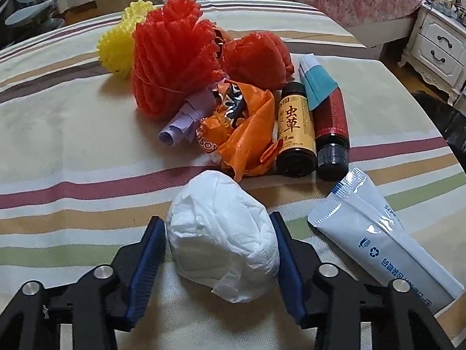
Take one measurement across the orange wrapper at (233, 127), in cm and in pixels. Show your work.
Physical size ≈ 4.0 cm
Edge pixels: (209, 116), (279, 148)
Size in pixels = √((279 - 209)² + (148 - 116)²) = 77 px
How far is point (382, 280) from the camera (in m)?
0.095
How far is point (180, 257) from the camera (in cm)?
9.5
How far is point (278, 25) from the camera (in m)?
0.287
